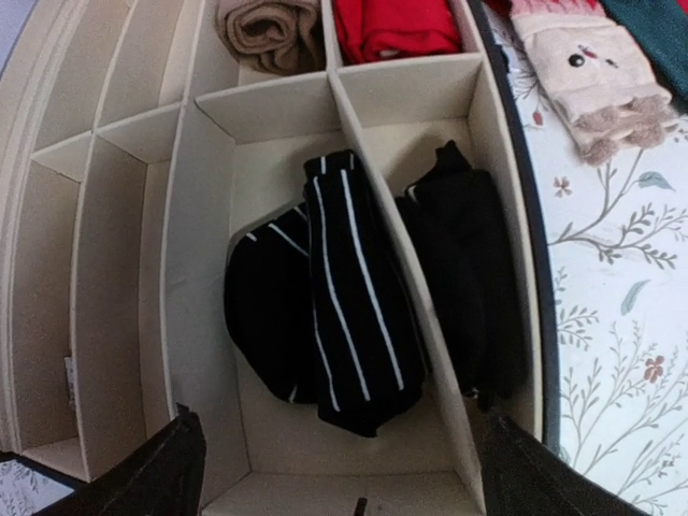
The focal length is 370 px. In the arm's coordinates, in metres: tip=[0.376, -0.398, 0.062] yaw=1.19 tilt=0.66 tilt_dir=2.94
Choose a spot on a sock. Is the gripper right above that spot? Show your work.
Sock: at (269, 301)
Where the gripper would land: (351, 419)
Gap right in the image ≈ -0.034 m
Gap up in the image ≈ 0.042 m
Image right, in the arm's axes = (cos(yaw), sin(yaw)) = (cos(1.19), sin(1.19)) = (0.372, 0.928)
Image up, in the arm's axes = (-sin(yaw), cos(yaw)) = (-0.928, 0.372)
Move = gap right · image right + gap up · image up = -0.034 · (0.372, 0.928) + 0.042 · (-0.928, 0.372) = (-0.052, -0.016) m
New position = tip + move = (0.376, -0.398) + (-0.052, -0.016) = (0.324, -0.414) m
Length of the move = √((-0.052)² + (-0.016)²) = 0.054 m
Lined up (within 0.02 m)? 0.054 ≥ 0.02, so no
